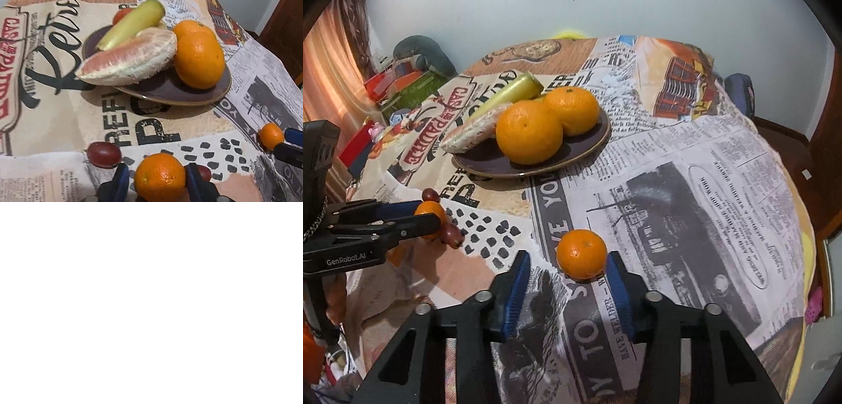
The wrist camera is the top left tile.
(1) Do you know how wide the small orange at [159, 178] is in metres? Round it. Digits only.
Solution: 0.04
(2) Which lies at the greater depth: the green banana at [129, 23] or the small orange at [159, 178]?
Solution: green banana
